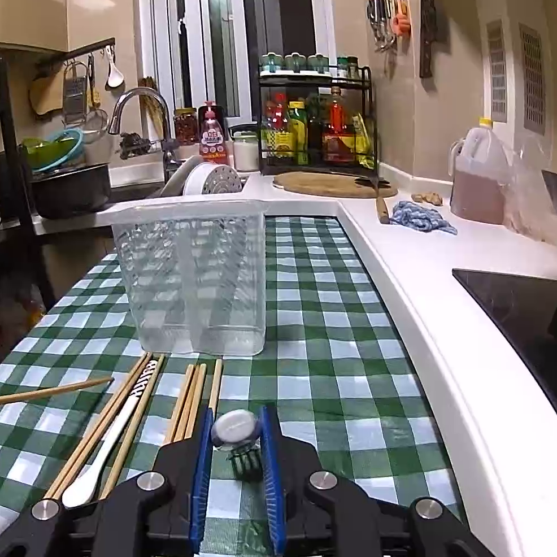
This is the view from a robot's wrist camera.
Query: Would the container seen at (190, 258) be too wide for fingers opened to 270 mm? Write 1 for yes and 0 for no.
Result: 0
Query: To get to the container seen at (190, 258), which way along the depth axis does the black rack seen at (293, 82) move, closer to the camera or farther from it?
Result: closer
Query: What vertical direction in the picture is the black rack seen at (293, 82) from the container seen at (190, 258), up or down?
Result: up
Query: To reach the container seen at (190, 258), which way would the black rack seen at (293, 82) need to slide across the image, right or left?
Result: left
